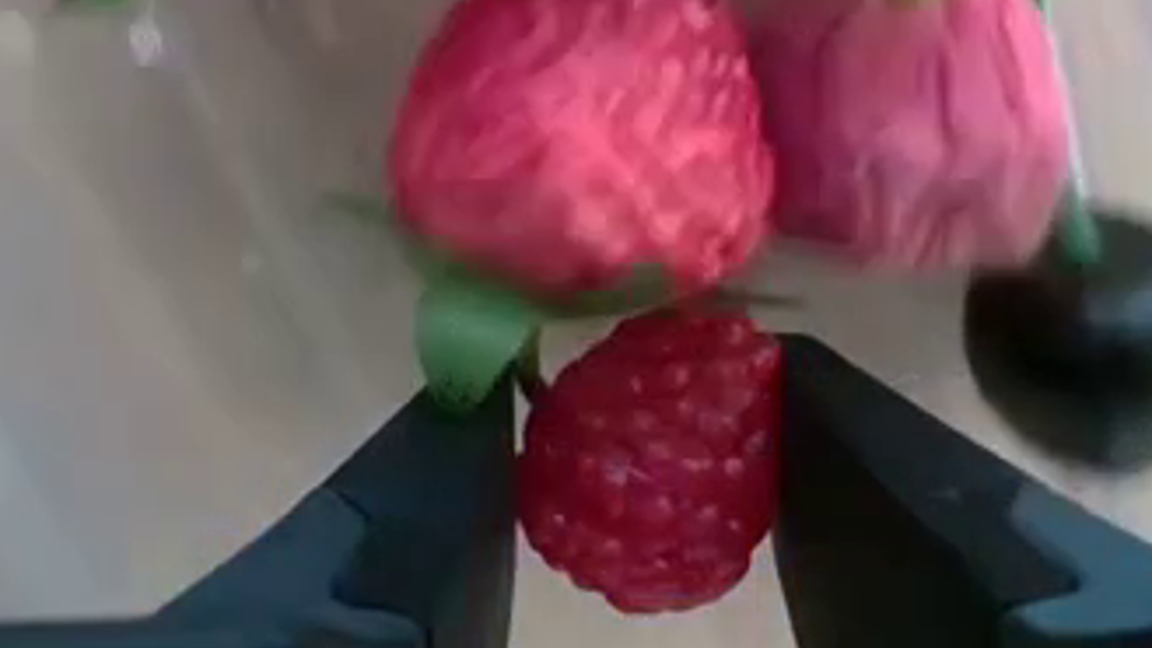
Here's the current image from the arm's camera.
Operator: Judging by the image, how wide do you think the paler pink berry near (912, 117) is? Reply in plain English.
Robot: The breadth of the paler pink berry near (912, 117) is about 2.3 centimetres.
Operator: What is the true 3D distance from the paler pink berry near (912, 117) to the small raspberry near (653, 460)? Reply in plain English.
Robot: distance from the paler pink berry near (912, 117) to the small raspberry is roughly 3.4 centimetres
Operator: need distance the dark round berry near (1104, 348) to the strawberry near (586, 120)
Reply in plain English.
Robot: The distance of the dark round berry near (1104, 348) from the strawberry is about 5.7 centimetres.
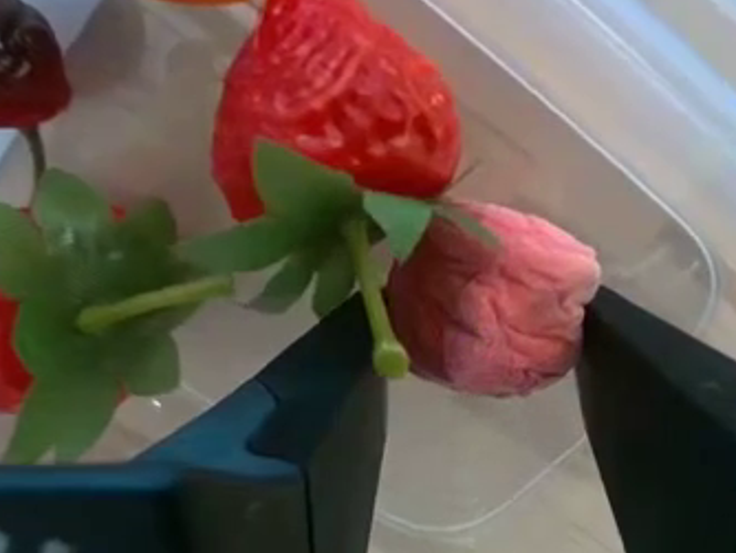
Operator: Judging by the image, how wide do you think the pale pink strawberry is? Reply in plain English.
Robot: The breadth of the pale pink strawberry is about 2.6 centimetres.
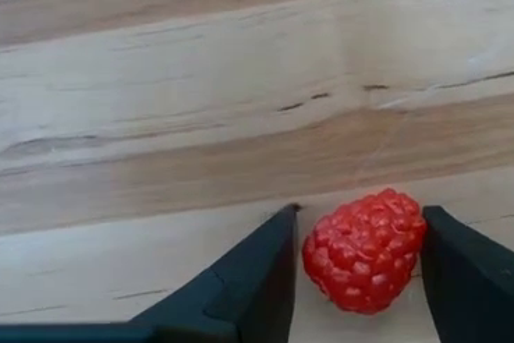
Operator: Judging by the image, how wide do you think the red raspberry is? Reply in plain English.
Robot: The breadth of the red raspberry is about 2.8 centimetres.
